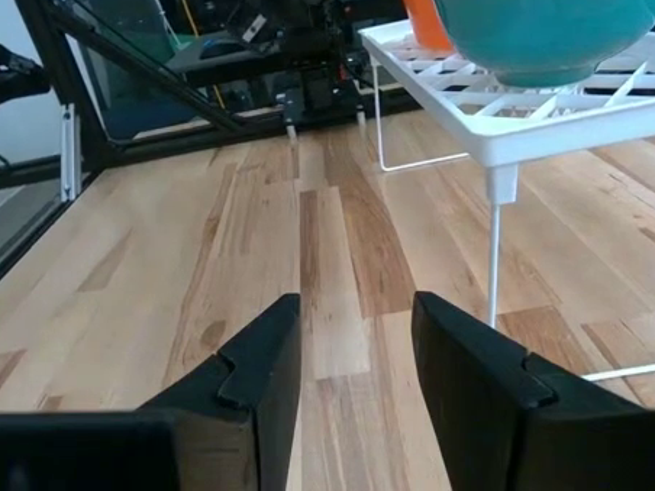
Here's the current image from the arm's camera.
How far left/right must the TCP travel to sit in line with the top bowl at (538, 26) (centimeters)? Right: 8.4 cm.
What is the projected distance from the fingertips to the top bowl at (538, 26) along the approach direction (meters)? 0.121 m.
